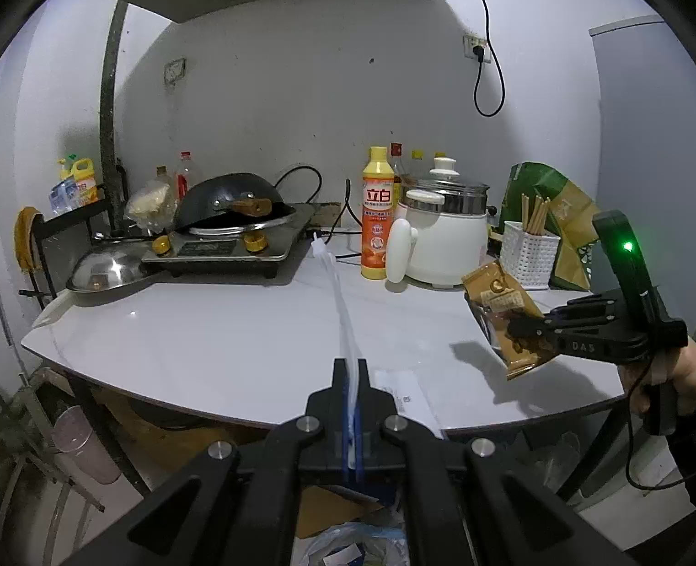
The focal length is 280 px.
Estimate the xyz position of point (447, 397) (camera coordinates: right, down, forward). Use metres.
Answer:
(0.105, 0.119, 0.263)

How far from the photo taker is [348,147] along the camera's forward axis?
29.90 inches

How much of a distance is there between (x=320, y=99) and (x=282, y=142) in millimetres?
177

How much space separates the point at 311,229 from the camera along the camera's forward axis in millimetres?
785

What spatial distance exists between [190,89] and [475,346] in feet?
3.528

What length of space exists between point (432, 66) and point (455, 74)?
0.233 feet

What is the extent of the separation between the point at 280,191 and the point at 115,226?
2.206 feet

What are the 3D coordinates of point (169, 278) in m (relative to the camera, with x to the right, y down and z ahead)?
(-0.391, -0.014, 0.528)

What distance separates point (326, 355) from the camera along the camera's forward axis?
328 mm

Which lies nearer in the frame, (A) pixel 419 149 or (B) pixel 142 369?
(B) pixel 142 369

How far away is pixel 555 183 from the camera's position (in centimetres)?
43.1

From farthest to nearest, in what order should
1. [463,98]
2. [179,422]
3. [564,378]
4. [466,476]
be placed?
[463,98]
[179,422]
[564,378]
[466,476]

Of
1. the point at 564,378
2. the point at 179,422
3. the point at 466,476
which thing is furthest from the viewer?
the point at 179,422

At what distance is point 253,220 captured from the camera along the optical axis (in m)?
0.570

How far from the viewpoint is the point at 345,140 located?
2.463ft

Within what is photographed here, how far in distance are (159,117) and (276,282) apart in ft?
2.752

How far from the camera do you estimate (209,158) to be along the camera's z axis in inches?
30.85

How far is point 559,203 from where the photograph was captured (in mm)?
452

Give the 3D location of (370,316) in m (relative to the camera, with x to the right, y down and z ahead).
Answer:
(0.032, 0.049, 0.405)

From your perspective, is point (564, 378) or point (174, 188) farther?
point (174, 188)

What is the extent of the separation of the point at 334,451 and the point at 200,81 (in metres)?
1.055

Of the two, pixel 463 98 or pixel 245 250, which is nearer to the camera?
pixel 245 250

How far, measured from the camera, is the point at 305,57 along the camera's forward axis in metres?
0.636
